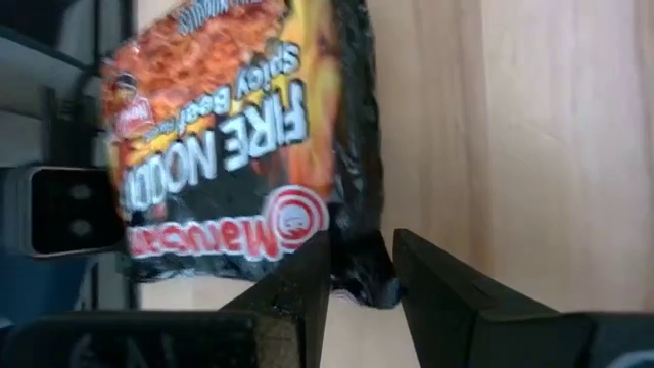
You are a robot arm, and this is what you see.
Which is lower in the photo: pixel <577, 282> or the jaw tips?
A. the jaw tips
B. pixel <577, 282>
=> B.
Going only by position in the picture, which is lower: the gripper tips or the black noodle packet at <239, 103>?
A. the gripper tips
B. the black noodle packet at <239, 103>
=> A.
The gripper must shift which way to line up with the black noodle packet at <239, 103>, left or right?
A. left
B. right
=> A.
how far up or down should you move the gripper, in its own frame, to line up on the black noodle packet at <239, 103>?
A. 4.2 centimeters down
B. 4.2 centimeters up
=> B.
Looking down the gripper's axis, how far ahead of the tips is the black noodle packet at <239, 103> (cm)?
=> 2.0 centimeters.
